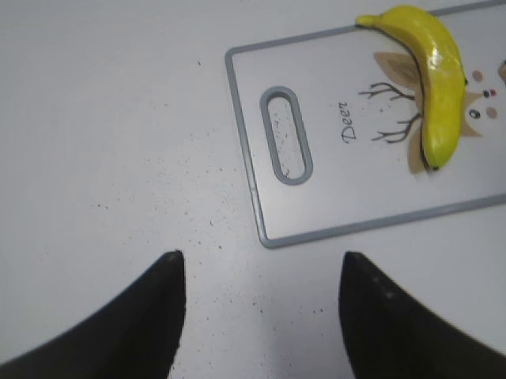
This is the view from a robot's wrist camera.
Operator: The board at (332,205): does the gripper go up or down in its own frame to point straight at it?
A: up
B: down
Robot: B
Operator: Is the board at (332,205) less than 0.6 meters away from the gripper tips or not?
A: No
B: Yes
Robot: B
